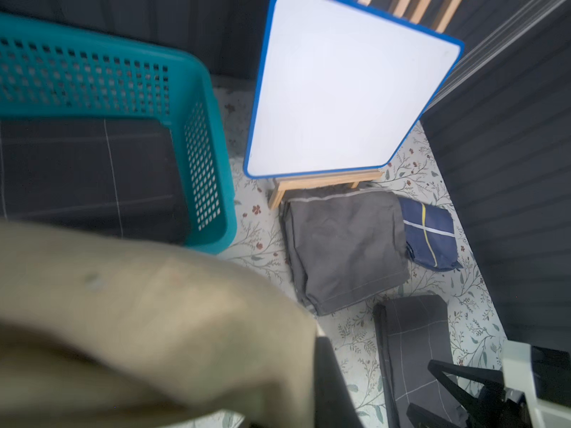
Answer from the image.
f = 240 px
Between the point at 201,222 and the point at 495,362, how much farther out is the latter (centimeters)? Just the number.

19.0

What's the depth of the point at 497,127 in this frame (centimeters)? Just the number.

59.7

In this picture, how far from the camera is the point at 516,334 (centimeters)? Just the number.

61.6

